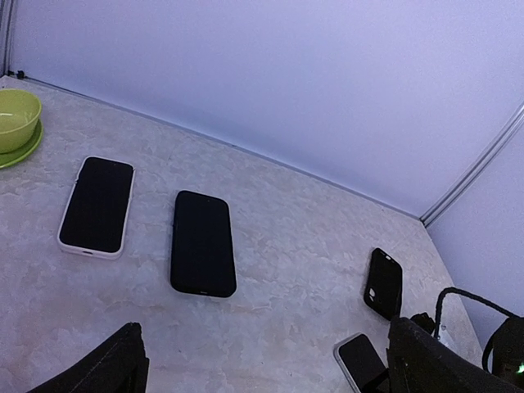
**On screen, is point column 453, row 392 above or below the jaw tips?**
below

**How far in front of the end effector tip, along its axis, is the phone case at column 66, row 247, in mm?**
140 millimeters

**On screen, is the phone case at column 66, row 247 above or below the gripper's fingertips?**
above

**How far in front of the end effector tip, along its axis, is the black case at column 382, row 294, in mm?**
264 millimeters

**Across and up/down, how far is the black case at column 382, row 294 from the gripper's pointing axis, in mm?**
204 millimeters to the right, then 258 millimeters down

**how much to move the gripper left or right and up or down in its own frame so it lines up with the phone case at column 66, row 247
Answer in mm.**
205 millimeters to the left, then 70 millimeters down

